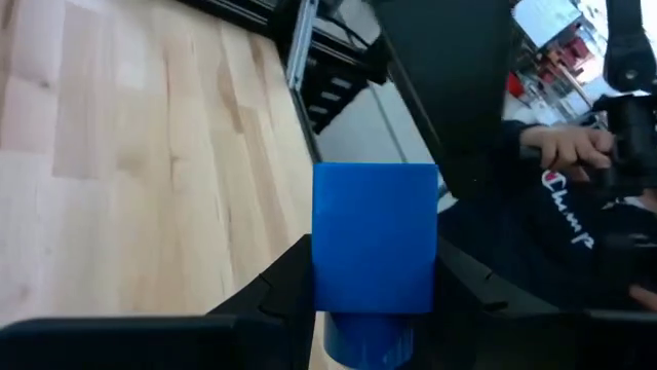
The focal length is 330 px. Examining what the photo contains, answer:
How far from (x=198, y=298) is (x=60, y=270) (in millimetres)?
97

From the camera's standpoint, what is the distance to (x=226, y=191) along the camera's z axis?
34.6cm

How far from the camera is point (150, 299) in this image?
0.25m

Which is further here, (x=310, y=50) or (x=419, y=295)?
(x=310, y=50)

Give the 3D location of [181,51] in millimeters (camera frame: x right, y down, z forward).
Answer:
(-188, -170, 412)

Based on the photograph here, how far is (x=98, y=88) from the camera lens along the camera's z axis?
31.7 cm

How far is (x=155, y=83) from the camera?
36.2 cm

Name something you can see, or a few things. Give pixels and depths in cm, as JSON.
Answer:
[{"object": "blue brick", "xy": [374, 236], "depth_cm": 8.2}]

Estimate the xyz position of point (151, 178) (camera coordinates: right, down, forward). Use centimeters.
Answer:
(-16.5, -0.9, 30.4)

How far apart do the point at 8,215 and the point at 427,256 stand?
285mm

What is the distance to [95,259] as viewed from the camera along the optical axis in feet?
0.80

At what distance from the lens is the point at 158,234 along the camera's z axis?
0.28 metres

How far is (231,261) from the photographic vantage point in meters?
0.31

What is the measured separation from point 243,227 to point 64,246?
0.472ft

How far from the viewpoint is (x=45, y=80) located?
0.29 m

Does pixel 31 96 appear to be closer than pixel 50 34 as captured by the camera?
Yes

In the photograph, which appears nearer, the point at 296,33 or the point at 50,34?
the point at 50,34

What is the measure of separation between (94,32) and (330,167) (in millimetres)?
398
